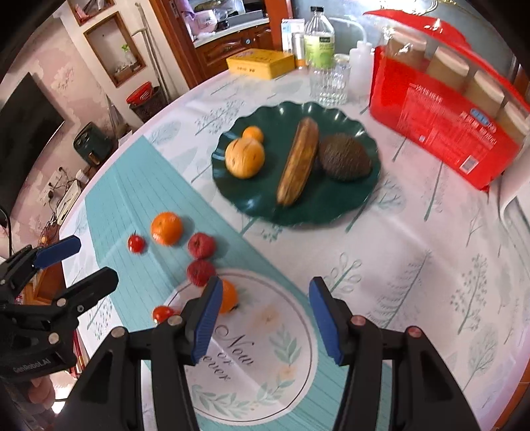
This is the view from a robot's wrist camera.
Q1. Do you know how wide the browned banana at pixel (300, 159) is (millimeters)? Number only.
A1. 31

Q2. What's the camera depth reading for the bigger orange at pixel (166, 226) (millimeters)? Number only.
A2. 237

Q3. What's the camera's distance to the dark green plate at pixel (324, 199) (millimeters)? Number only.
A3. 246

